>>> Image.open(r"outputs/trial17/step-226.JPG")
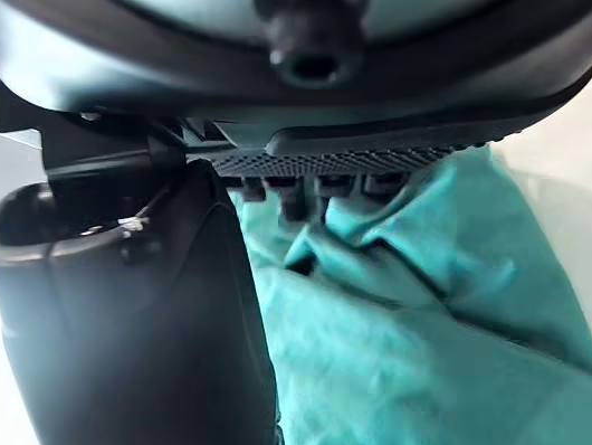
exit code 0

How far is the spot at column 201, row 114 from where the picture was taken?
Estimated at 2 inches.
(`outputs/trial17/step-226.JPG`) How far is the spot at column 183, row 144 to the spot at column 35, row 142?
Somewhere around 1 inch.
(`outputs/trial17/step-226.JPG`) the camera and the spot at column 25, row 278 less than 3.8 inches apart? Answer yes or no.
Yes.
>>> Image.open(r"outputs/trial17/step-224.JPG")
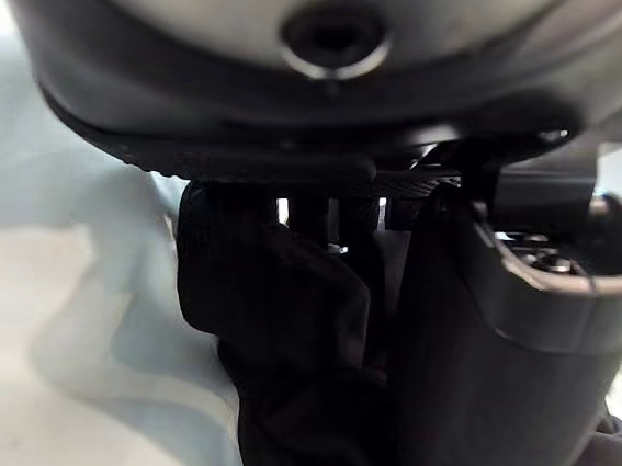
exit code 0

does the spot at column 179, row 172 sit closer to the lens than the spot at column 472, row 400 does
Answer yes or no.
No.
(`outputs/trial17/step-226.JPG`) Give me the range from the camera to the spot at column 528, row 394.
Roughly 5 inches from the viewpoint.
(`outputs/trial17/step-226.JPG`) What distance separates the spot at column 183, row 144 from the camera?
About 3 inches.
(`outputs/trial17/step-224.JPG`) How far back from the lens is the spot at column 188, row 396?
Roughly 4 inches.
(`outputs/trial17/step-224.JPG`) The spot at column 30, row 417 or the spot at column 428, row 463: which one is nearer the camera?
The closer one is the spot at column 428, row 463.
